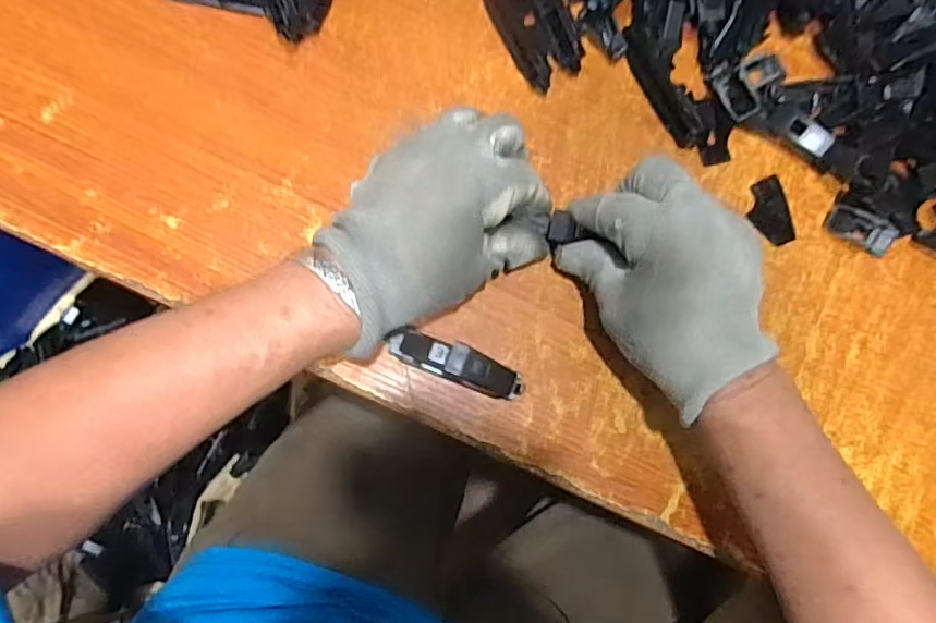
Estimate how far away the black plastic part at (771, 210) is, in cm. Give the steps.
Opposite edges: (759, 179), (778, 247)
Actual size ≈ 4.3 cm
Size in pixels = √((778 − 759)² + (247 − 179)²) = 71 px
Focal length ≈ 620 px
Depth = focal length × actual size ÷ size in pixels = 620 × 4.3 ÷ 71 = 37.5 cm
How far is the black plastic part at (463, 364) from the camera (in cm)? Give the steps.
Opposite edges: (388, 338), (522, 389)
Actual size ≈ 8.0 cm
Size in pixels = √((522 − 388)² + (389 − 338)²) = 143 px
Depth = focal length × actual size ÷ size in pixels = 620 × 8.0 ÷ 143 = 34.7 cm
